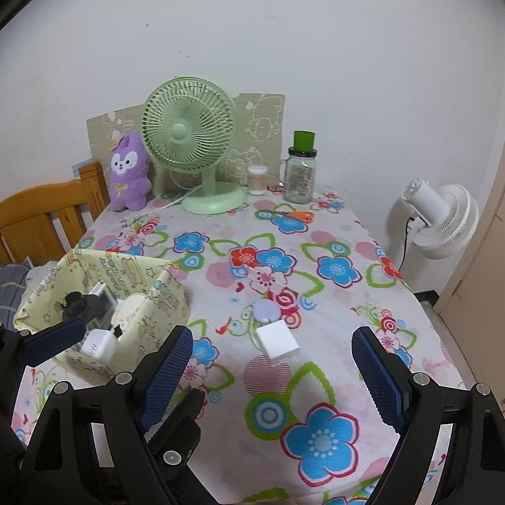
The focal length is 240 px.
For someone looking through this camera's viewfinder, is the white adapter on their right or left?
left
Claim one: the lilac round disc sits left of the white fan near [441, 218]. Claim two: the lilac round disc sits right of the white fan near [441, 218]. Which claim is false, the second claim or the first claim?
the second claim
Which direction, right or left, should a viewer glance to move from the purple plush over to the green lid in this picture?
right
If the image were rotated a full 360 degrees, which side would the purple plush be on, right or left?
left
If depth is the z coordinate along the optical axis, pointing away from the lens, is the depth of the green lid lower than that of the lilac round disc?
no
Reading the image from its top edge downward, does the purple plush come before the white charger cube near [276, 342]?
yes
